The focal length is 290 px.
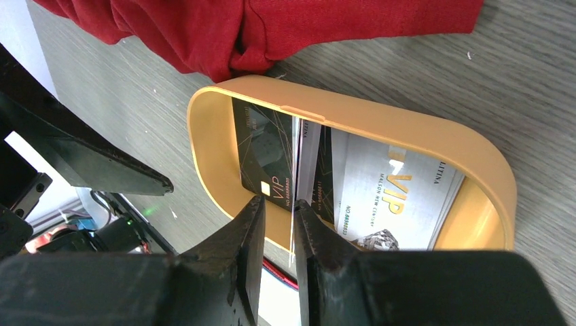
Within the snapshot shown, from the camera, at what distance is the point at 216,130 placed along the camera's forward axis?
222 millimetres

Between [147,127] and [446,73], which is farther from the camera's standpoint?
[147,127]

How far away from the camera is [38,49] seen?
46.0 centimetres

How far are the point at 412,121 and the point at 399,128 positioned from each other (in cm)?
1.2

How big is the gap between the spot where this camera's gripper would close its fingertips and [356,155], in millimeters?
51

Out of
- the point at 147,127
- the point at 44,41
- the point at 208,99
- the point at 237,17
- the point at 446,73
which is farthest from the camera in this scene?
the point at 44,41

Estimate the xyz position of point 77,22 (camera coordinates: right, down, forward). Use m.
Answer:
(-0.187, -0.131, 0.262)

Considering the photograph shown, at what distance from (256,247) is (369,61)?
0.355 feet

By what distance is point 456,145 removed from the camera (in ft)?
0.384

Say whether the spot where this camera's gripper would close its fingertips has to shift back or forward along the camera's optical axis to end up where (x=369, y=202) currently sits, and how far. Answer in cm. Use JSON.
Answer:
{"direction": "forward", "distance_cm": 2.0}

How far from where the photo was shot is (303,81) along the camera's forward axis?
180mm

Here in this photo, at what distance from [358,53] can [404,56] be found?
0.93 inches

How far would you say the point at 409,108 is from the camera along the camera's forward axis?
0.148 metres

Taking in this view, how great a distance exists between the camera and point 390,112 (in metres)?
0.138

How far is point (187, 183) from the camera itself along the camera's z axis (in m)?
0.343

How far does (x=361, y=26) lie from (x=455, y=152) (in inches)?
2.74

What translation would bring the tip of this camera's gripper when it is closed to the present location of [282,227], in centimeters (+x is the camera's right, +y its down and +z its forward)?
(0.1, 2.6, 6.1)

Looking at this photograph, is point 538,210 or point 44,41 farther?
point 44,41

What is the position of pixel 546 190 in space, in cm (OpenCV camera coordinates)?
(11.4, 1.0, 12.7)

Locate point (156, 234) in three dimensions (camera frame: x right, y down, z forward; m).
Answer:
(-0.221, 0.117, 0.505)

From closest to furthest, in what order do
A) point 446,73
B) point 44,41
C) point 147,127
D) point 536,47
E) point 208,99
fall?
point 536,47 < point 446,73 < point 208,99 < point 147,127 < point 44,41

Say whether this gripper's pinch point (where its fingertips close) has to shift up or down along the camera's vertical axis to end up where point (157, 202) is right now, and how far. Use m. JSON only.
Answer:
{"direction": "down", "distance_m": 0.035}

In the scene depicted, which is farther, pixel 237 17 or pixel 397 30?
pixel 237 17

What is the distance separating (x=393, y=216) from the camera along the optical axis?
0.163m

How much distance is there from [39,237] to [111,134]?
49.0cm

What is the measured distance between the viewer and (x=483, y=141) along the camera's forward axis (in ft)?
0.420

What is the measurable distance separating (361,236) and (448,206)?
5.8 centimetres
